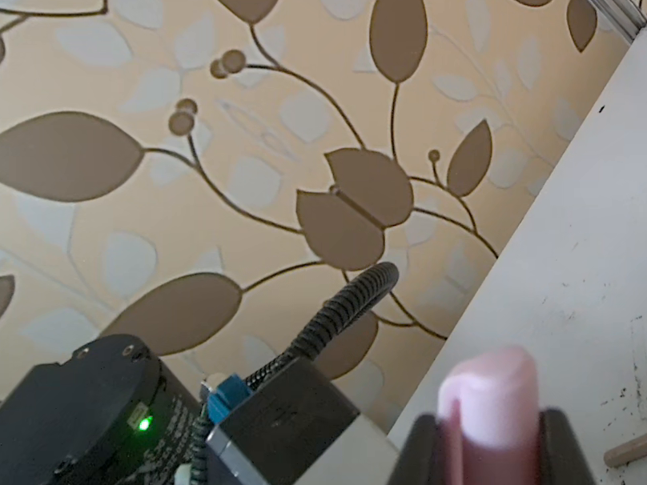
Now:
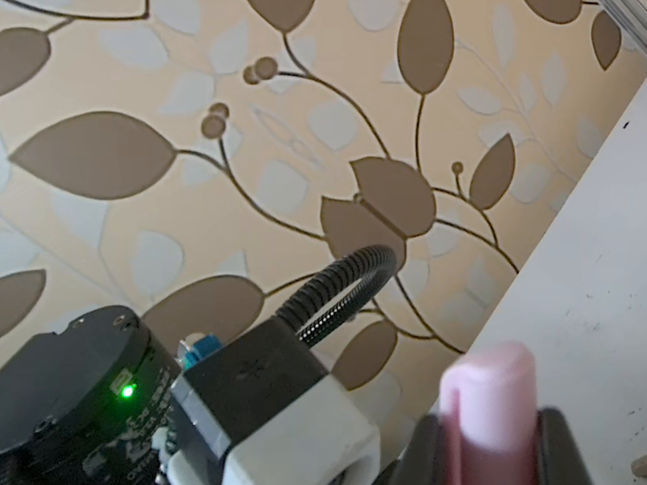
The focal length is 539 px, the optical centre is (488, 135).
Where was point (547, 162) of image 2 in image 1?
[524, 147]
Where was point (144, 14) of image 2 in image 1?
[102, 8]
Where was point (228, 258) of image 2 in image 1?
[203, 255]
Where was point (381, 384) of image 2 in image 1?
[363, 373]
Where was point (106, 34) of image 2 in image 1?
[63, 31]
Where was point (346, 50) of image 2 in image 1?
[316, 40]
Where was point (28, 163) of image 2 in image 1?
out of view
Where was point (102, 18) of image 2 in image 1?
[58, 14]
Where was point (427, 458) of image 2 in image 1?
on the gripper
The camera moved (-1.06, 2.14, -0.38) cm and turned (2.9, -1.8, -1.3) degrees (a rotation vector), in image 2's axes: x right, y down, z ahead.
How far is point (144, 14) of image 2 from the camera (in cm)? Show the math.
In image 1: (102, 8)
Lens distortion: small, but non-square pixels can throw off triangulation
Estimated depth ≈ 63.6 cm
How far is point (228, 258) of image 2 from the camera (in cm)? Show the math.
In image 1: (203, 255)
Lens distortion: small, but non-square pixels can throw off triangulation
Estimated depth ≈ 65.8 cm
